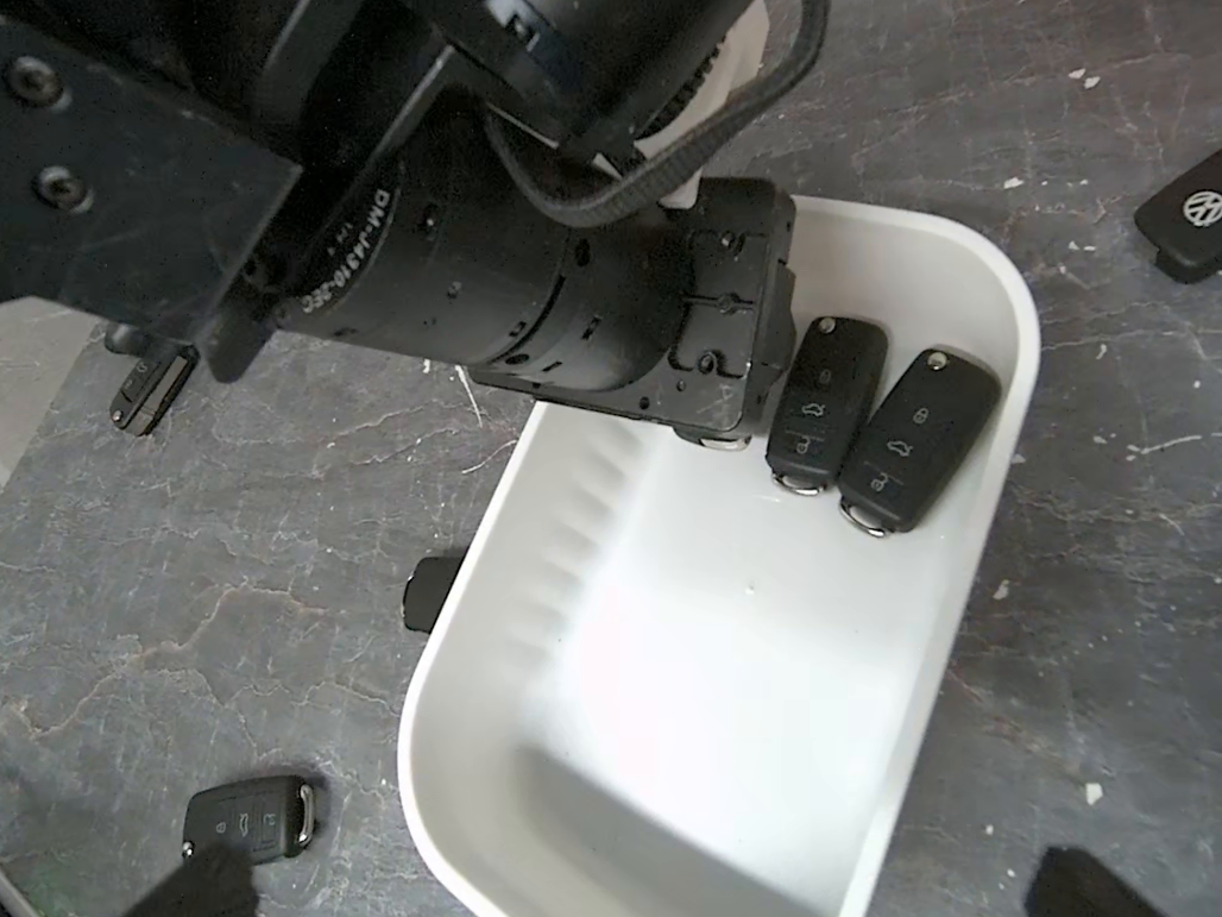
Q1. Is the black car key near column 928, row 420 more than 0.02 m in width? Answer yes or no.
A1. Yes.

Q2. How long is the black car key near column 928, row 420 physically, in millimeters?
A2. close to 69 mm

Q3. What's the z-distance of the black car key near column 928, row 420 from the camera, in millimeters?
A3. About 286 mm.

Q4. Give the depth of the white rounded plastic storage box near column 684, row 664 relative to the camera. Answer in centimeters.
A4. About 30.9 cm.

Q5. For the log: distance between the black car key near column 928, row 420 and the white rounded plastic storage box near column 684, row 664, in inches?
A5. 4.9 in or so.

